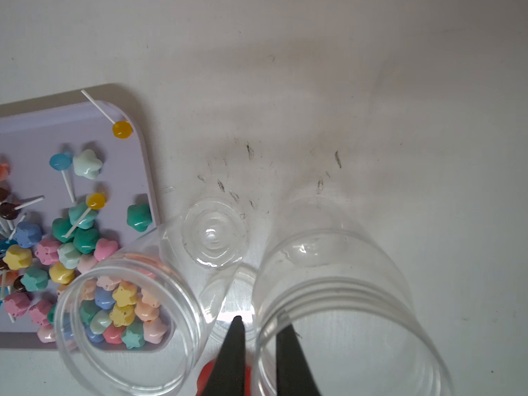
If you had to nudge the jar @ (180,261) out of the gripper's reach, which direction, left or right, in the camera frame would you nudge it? left
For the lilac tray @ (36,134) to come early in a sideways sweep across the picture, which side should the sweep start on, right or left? left
